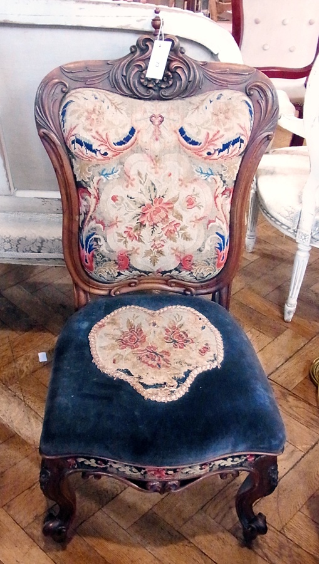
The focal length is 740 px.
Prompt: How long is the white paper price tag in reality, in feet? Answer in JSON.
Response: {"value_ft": 0.3}

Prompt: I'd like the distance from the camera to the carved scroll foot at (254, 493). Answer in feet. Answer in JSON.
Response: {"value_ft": 5.7}

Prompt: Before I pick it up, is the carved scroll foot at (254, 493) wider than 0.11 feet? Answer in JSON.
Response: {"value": true}

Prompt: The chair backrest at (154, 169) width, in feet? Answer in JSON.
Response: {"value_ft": 1.5}

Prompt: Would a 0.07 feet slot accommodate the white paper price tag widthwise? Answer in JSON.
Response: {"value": false}

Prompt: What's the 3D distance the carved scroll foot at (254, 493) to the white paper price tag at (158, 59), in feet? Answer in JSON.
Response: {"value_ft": 3.3}

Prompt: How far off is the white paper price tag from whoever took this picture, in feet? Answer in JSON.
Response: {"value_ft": 5.4}

